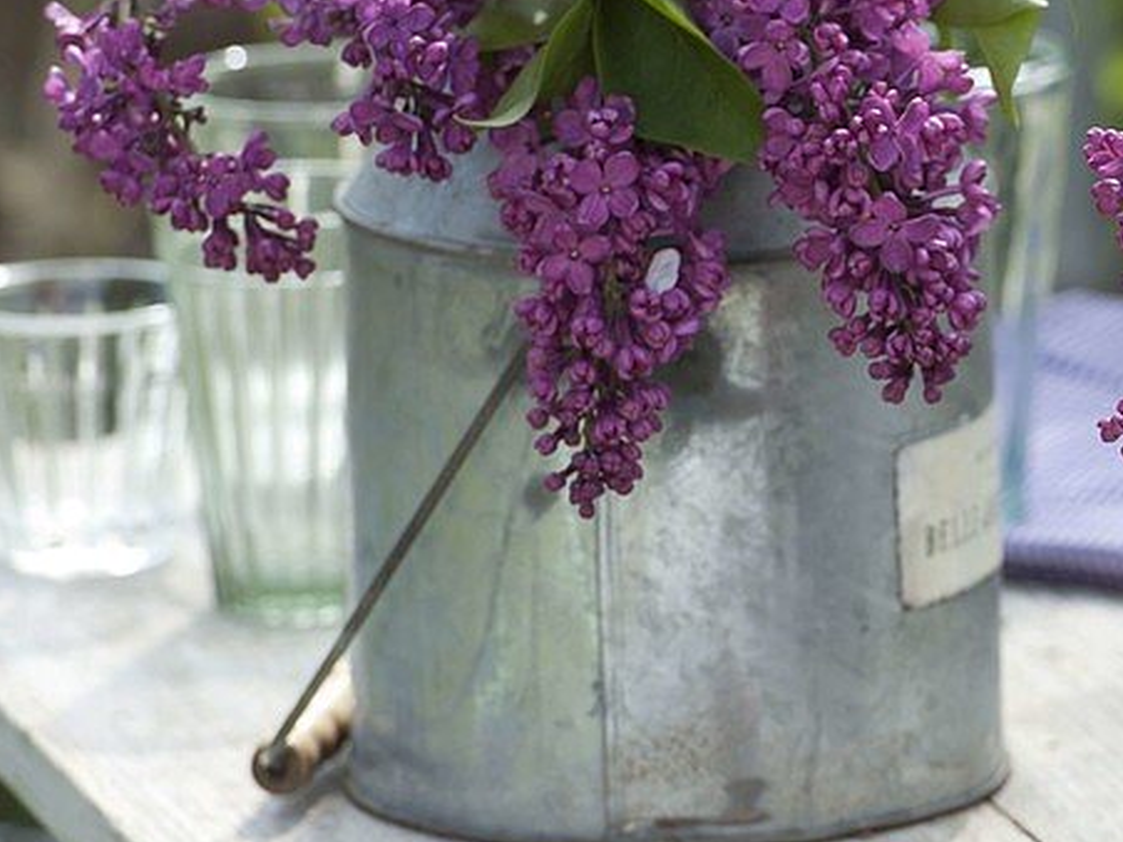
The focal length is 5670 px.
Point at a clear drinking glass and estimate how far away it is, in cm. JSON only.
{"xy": [269, 353], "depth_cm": 155.3}
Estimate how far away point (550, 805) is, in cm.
140.4
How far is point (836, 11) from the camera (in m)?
1.29
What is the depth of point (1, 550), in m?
1.64
